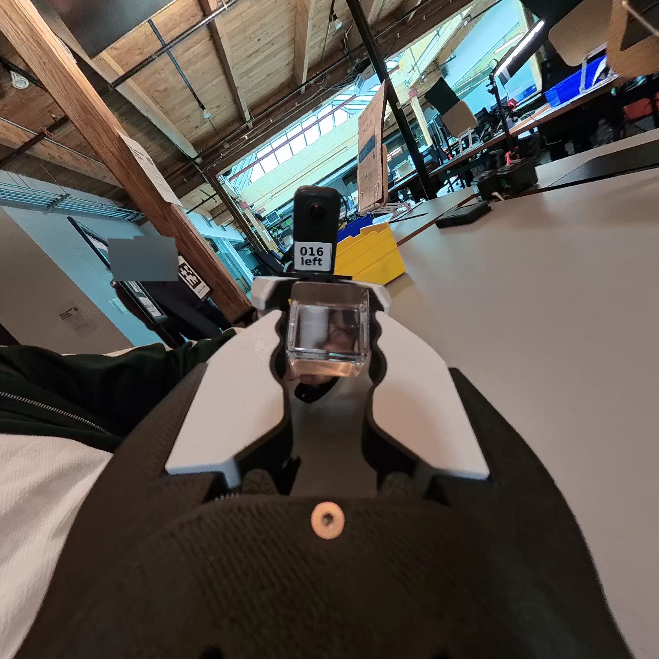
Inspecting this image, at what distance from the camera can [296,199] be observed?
0.843 feet

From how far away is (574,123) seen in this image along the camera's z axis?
62.28 inches

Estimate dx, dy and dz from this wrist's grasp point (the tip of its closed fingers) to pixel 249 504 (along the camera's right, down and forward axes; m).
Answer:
(-0.015, 0.040, -0.093)

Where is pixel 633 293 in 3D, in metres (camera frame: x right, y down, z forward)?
(0.229, -0.027, 0.209)

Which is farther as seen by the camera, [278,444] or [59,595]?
[278,444]

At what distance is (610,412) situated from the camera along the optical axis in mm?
151

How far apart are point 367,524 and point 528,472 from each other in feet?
0.134

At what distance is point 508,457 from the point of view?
0.218ft

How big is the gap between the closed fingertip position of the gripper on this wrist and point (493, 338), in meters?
0.184

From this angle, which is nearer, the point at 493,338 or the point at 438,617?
the point at 438,617

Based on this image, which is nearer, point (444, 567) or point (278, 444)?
point (444, 567)

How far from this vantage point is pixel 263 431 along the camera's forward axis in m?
0.071

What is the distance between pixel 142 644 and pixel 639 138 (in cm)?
79.3

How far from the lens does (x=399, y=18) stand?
4.931m

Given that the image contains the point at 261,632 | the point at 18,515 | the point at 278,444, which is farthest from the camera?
the point at 18,515

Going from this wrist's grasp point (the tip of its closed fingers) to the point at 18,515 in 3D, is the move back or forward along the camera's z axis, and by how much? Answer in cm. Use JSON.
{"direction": "forward", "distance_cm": 6.1}

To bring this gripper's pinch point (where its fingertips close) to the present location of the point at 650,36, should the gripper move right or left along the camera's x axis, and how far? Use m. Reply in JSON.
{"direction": "right", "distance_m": 0.267}

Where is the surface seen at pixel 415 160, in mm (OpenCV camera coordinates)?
(476, -937, 1530)

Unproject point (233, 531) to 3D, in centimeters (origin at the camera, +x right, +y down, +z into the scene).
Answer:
(-1.7, 3.6, 4.9)

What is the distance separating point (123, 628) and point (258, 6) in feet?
17.107

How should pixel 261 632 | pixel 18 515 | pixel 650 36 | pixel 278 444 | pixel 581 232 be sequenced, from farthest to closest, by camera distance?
1. pixel 581 232
2. pixel 650 36
3. pixel 18 515
4. pixel 278 444
5. pixel 261 632

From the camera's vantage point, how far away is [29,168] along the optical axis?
340.7 centimetres

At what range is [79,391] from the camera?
1.164ft

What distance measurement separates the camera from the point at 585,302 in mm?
227

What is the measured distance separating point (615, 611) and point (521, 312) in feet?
0.705

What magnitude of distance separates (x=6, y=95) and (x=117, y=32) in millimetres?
2199

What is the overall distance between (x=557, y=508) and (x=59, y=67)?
8.079ft
